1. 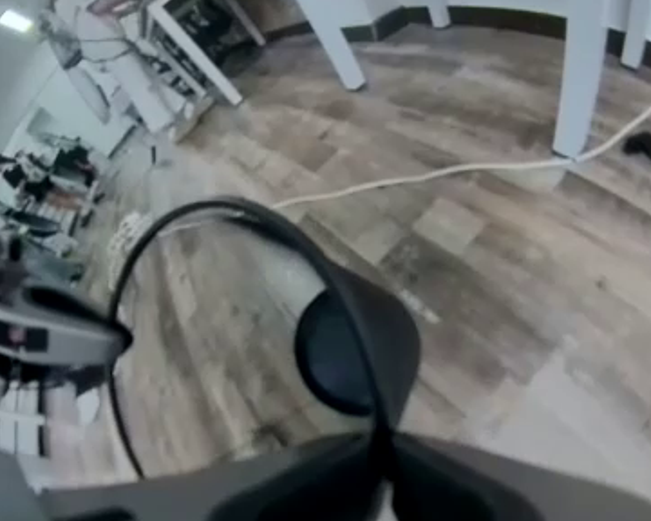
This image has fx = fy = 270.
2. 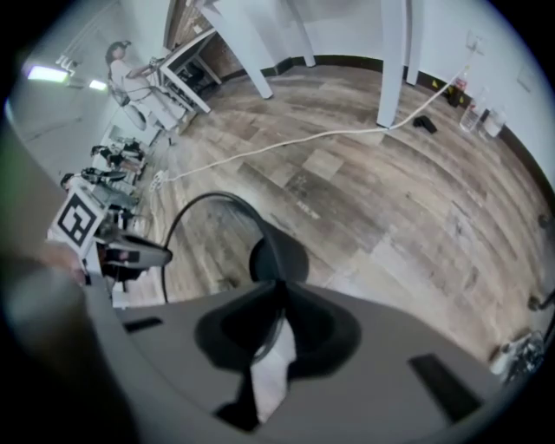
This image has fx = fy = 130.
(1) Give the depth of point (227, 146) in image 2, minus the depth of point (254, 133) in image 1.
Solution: -19.4 inches.
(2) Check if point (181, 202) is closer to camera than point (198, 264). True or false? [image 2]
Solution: False.
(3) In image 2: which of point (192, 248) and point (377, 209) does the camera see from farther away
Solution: Point (192, 248).
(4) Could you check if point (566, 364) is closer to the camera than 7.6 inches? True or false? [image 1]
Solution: False.
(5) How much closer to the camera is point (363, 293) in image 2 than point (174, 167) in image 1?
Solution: 54.5 inches.
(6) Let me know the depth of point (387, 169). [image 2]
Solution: 12.6 inches.
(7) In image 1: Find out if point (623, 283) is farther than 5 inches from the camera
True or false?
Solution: True.
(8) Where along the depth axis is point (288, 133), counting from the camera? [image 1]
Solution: 39.6 inches.
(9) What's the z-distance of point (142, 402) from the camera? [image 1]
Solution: 30.1 inches.
